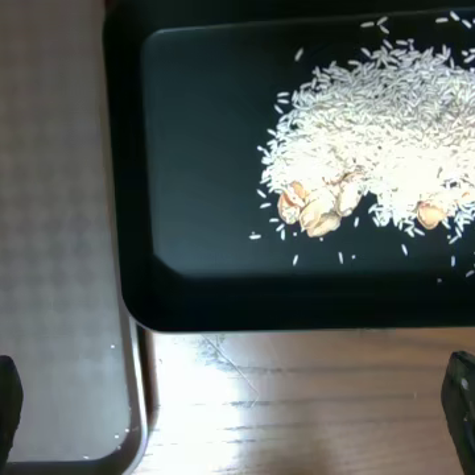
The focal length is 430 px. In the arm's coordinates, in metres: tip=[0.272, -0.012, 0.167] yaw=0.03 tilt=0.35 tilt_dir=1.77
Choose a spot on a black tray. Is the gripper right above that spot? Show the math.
Black tray: pixel (202, 65)
Where the gripper would land: (242, 268)
Gap right in the picture ≈ -0.024 m
Gap up in the picture ≈ 0.124 m
Picture right, in the arm's axes = (cos(yaw), sin(yaw)) = (cos(0.03), sin(0.03)) = (1.000, 0.030)
Picture up, in the arm's axes = (-sin(yaw), cos(yaw)) = (-0.030, 1.000)
Move = gap right × picture right + gap up × picture up = -0.024 × (1.000, 0.030) + 0.124 × (-0.030, 1.000) = (-0.028, 0.123) m
New position = tip + move = (0.272, -0.012) + (-0.028, 0.123) = (0.244, 0.111) m
Distance to move = √((-0.028)² + 0.123²) = 0.126 m
Lined up (within 0.02 m)? 0.126 ≥ 0.02, so no
